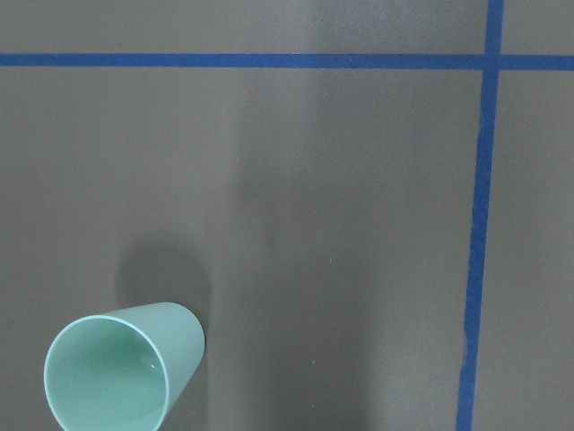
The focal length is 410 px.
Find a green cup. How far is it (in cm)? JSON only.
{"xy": [120, 365], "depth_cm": 29.7}
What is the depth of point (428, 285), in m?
0.28
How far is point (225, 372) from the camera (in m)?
0.31
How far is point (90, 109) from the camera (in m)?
0.33
